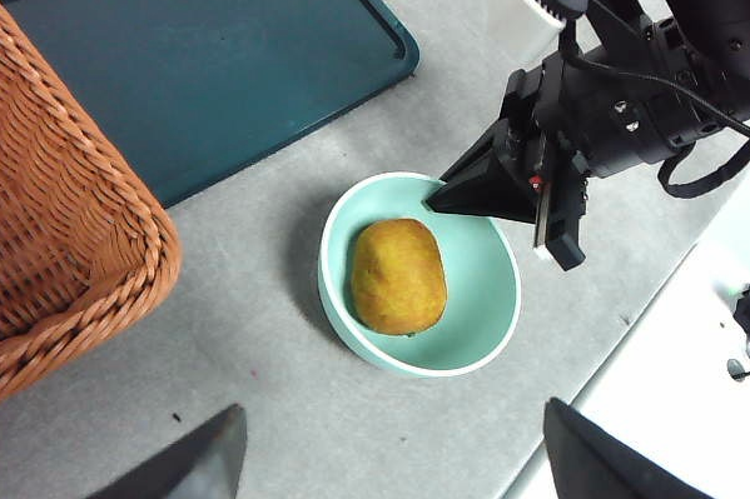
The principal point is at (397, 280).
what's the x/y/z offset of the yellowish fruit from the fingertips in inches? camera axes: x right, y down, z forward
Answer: (0.0, -1.3, 7.4)
